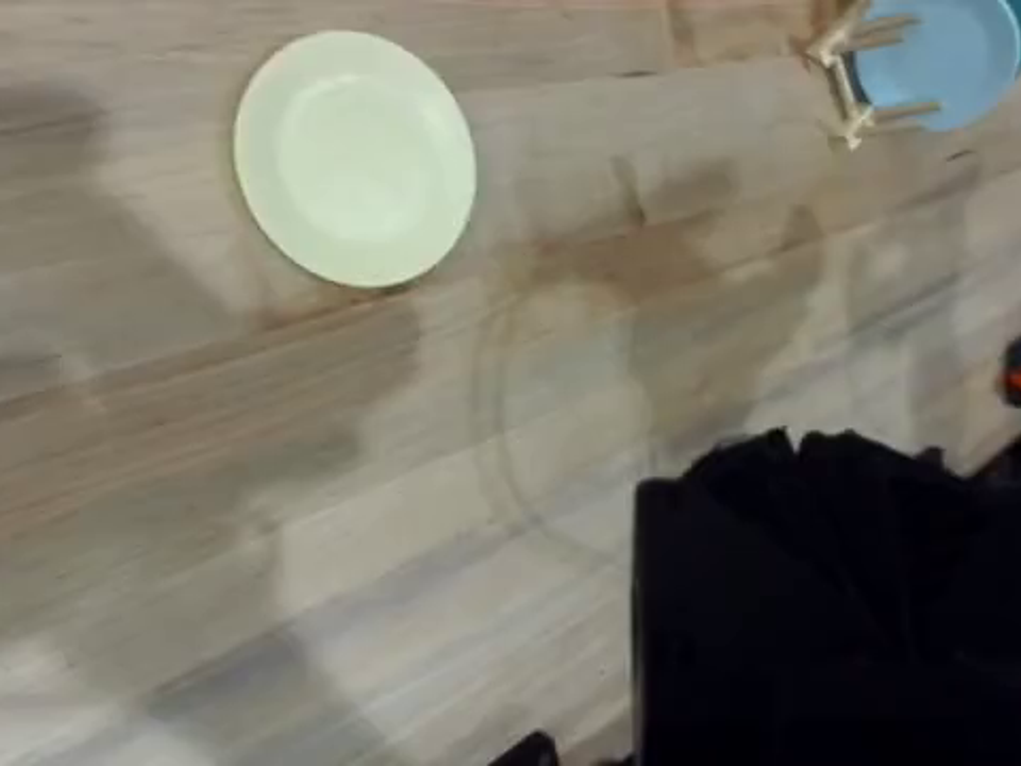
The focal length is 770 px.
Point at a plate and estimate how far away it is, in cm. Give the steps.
Location: (356, 156)
Edge pixels: (235, 159), (473, 159)
Size in the image = 473 - 235 = 238 px
Actual size: about 11.2 cm
Distance from the camera = focal length * actual size / size in the image = 770 * 11.2 / 238 = 36.2 cm
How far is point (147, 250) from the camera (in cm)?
31.7
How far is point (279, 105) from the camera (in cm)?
33.9
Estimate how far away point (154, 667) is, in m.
0.337
